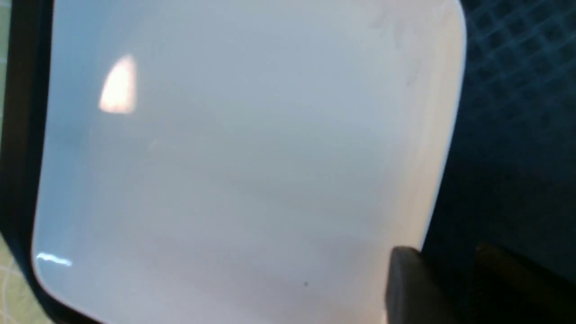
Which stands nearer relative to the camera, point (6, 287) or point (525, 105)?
point (525, 105)

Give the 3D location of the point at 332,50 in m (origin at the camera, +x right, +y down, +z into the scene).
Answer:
(0.018, -0.061, 0.208)

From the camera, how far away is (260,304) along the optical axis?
0.792ft

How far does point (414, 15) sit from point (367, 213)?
0.10 metres

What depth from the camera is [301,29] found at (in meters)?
0.21

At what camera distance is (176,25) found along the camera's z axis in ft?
0.79

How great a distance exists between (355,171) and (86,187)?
188 millimetres

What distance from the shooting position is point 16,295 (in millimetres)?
330

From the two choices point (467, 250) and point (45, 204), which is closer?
point (467, 250)

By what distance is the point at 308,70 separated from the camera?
215 mm

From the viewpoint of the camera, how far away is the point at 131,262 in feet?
0.91

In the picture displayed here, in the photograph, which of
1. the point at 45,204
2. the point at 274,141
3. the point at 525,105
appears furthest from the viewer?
the point at 45,204

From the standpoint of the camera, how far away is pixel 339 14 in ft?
0.67

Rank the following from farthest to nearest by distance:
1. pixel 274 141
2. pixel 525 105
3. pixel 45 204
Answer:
pixel 45 204
pixel 274 141
pixel 525 105

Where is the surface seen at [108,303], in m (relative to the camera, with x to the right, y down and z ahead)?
(-0.130, 0.093, 0.284)

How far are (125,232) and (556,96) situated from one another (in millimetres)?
258

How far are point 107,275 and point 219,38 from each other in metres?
0.18

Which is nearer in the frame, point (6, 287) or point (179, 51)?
point (179, 51)

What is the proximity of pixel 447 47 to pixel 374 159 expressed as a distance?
0.203 ft

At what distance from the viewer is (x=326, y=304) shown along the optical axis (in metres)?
0.23

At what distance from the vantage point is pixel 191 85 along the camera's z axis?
0.24 meters

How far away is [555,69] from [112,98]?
0.805 ft

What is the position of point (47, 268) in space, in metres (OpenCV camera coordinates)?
(-0.181, 0.072, 0.298)
